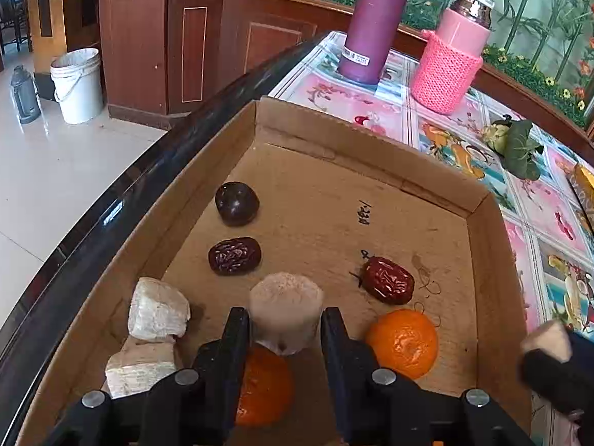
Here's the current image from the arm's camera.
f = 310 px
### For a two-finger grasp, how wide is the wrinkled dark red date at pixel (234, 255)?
About 1.8 centimeters

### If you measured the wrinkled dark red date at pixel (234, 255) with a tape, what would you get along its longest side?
About 2.8 centimeters

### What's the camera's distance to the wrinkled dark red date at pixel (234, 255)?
About 15.9 centimeters

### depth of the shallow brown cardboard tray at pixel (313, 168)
About 23.5 centimeters

